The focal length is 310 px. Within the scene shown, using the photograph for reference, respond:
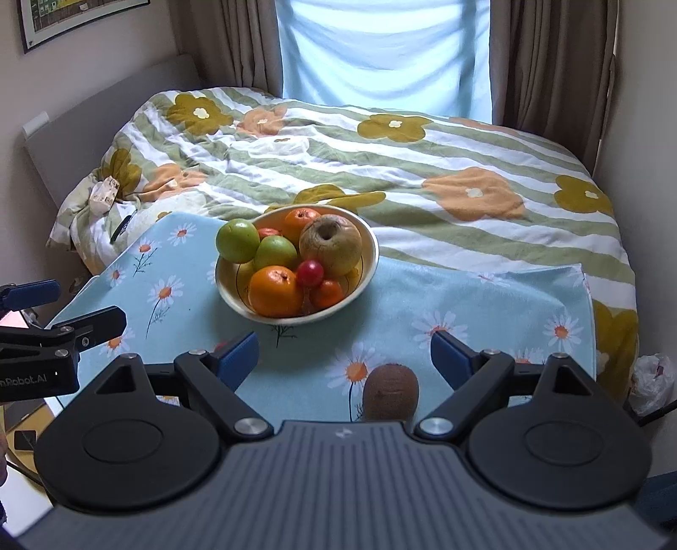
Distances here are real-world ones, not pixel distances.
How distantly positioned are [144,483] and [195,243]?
47.7cm

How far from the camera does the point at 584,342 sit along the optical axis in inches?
10.54

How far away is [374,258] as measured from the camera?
1.170 ft

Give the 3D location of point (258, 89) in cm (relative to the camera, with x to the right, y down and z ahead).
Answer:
(-46.1, -94.6, 152.8)

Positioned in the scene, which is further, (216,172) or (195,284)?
(216,172)

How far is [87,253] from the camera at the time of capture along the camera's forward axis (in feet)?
2.75

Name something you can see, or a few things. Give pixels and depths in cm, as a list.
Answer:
- brown kiwi (392, 391): 24.6 cm

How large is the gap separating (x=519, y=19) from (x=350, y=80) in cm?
91.9

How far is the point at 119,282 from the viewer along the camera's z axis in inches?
16.28

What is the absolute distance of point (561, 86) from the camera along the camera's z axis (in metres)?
0.94

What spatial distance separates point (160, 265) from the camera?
43.4 centimetres

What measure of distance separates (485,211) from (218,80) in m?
1.59

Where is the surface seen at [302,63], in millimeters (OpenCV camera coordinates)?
(-214, -1073, 1478)

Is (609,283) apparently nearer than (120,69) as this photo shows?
Yes

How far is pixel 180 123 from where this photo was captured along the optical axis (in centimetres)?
113.4

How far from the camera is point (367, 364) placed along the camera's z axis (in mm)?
303

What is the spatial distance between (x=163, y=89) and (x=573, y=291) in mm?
1812

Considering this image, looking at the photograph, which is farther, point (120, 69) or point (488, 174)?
point (120, 69)
